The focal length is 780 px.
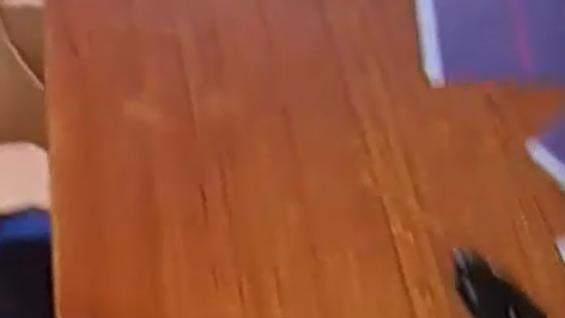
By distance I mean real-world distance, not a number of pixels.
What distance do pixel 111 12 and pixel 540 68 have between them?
0.244 m

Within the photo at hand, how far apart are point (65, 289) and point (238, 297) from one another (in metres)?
0.076

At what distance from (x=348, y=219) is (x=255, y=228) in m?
0.047

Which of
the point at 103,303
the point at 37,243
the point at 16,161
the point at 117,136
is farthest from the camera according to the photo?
the point at 16,161

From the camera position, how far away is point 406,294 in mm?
354

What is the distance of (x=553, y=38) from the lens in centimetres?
43.8

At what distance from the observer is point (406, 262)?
1.196 feet

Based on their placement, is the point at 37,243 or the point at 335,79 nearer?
the point at 335,79

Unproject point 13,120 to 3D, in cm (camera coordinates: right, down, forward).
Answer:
(-26.7, -3.9, 77.1)

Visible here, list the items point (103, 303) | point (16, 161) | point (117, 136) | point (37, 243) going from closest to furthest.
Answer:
point (103, 303)
point (117, 136)
point (37, 243)
point (16, 161)

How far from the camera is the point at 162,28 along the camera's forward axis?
416 millimetres

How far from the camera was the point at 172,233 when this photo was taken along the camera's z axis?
0.354 m

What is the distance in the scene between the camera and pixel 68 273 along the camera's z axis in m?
0.346

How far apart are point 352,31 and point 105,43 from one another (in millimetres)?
133

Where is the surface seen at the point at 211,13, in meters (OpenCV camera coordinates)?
(-0.039, -0.079, 0.418)

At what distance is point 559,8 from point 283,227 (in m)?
0.206

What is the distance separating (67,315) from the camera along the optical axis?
34.0cm

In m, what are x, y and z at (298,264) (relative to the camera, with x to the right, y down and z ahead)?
(0.007, 0.048, 0.358)

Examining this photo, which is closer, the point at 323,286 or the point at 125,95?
the point at 323,286

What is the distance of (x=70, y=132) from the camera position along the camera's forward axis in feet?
1.279

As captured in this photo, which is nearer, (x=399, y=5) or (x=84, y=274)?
(x=84, y=274)

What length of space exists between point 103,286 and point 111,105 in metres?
0.102

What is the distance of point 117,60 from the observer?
1.358ft
